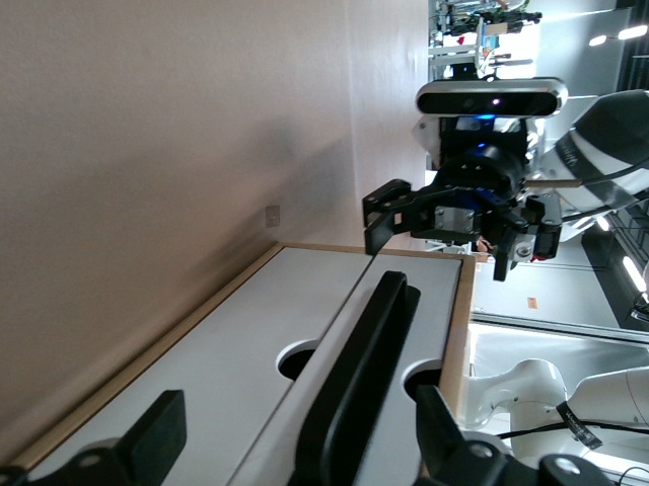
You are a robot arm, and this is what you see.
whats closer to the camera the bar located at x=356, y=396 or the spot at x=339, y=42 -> the bar located at x=356, y=396
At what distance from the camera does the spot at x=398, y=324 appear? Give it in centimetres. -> 26.7 centimetres
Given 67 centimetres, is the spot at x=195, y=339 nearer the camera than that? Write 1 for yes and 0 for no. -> 1
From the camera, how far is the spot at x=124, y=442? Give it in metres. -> 0.115 metres
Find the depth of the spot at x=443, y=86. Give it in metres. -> 0.316 metres
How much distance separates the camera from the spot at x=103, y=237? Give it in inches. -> 9.3 inches
